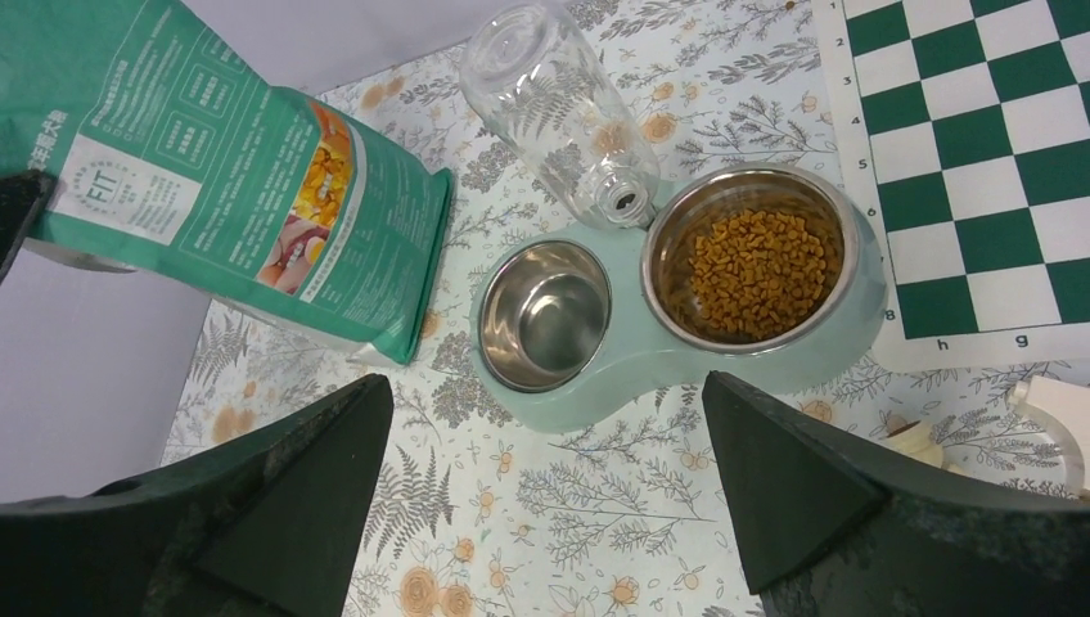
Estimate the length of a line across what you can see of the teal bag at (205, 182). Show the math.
True size ~ 16.1 cm
Edges: (172, 276), (247, 67)
Size in pixels = sqrt((247 - 172)**2 + (276 - 67)**2) = 222 px
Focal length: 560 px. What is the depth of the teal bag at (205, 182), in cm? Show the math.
Depth = focal length * true size / size in pixels = 560 * 16.1 / 222 = 40.6 cm
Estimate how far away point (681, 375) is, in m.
0.391
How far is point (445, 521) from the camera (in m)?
0.467
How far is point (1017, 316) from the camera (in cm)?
31.6
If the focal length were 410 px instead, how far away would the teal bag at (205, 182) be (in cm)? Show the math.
Depth = focal length * true size / size in pixels = 410 * 16.1 / 222 = 29.7 cm
